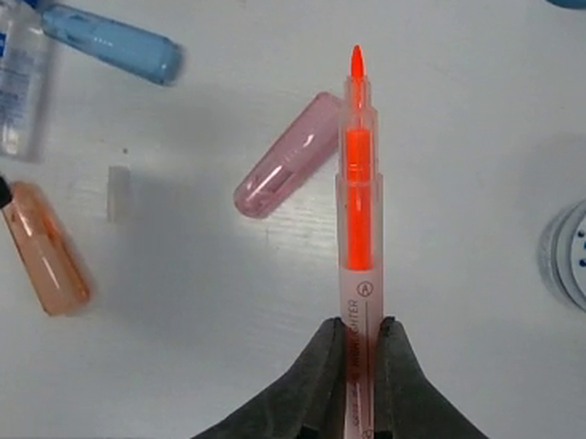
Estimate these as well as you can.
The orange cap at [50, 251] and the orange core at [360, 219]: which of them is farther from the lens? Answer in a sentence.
The orange cap, it's more distant.

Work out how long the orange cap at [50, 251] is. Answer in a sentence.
I'd put the orange cap at [50, 251] at 8.5 centimeters.

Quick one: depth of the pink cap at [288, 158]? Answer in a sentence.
Its depth is about 35.3 centimeters.

